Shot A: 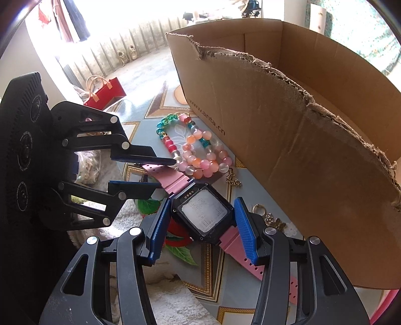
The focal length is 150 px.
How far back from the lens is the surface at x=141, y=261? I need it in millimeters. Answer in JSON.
{"answer_mm": 62}

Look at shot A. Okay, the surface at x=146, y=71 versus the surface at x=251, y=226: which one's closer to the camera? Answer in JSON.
{"answer": "surface at x=251, y=226"}

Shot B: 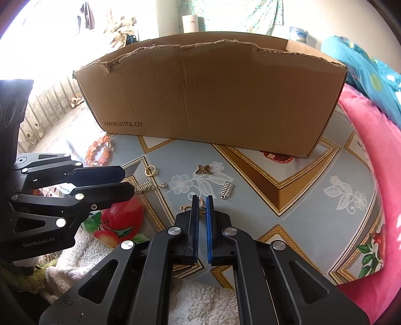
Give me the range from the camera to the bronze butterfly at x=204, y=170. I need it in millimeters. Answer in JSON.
{"answer_mm": 142}

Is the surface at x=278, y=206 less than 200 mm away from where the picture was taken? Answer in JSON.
{"answer": true}

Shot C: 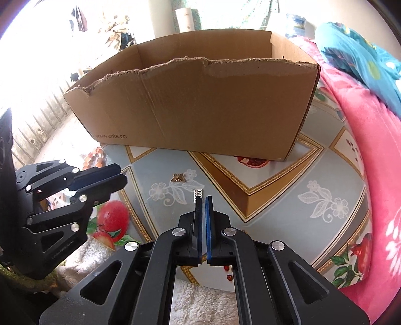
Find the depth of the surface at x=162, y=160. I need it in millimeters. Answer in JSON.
{"answer_mm": 180}

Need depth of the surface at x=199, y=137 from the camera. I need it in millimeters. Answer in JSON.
{"answer_mm": 160}

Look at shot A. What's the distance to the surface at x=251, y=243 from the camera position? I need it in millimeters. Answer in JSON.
{"answer_mm": 76}

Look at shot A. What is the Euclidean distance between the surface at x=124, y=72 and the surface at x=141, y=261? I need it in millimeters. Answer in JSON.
{"answer_mm": 2132}

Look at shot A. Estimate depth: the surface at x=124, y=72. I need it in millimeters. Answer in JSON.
{"answer_mm": 1503}

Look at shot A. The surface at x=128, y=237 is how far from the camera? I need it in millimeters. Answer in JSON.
{"answer_mm": 71}

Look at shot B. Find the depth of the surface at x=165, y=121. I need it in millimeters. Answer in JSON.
{"answer_mm": 156}

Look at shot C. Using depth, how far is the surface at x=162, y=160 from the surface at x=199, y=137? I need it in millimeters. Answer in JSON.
{"answer_mm": 54}

